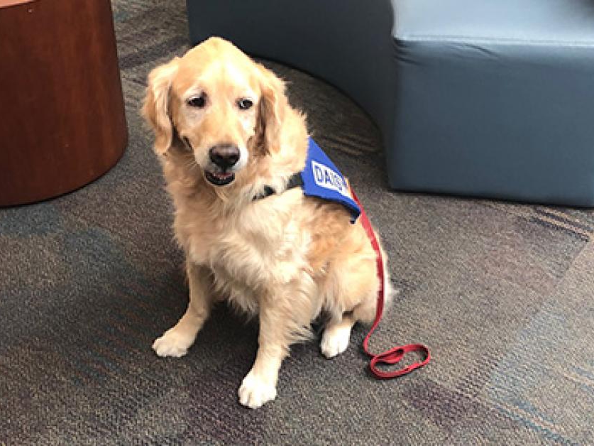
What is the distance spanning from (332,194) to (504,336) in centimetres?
62

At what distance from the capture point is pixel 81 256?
6.77ft

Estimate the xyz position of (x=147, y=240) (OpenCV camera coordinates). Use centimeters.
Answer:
(-45, 5, 213)

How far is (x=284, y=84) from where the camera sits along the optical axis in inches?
62.1

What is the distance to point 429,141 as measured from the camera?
2.25 metres

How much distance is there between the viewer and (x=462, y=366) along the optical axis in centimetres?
174

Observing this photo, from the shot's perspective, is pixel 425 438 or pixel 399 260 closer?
pixel 425 438

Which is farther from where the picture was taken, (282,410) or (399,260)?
(399,260)

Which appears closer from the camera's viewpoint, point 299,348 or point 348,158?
point 299,348

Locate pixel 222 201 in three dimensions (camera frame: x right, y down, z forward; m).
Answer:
(-0.16, -0.05, 1.53)

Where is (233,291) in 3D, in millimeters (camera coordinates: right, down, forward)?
(-150, 160, 1676)

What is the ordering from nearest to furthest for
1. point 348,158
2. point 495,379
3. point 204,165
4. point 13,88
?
point 204,165, point 495,379, point 13,88, point 348,158

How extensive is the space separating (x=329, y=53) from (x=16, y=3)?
4.22 feet

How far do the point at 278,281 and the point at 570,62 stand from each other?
110 centimetres

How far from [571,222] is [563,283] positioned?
305 mm

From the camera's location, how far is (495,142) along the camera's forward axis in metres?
2.21

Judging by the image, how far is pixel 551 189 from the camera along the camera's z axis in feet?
7.40

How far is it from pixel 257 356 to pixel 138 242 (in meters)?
0.63

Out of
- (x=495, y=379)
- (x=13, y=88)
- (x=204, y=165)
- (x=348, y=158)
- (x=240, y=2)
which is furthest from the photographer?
(x=240, y=2)

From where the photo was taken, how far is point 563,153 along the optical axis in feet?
7.17

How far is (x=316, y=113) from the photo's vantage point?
2.76 metres

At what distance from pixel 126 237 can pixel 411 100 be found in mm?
958

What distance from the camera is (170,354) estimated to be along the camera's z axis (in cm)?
174
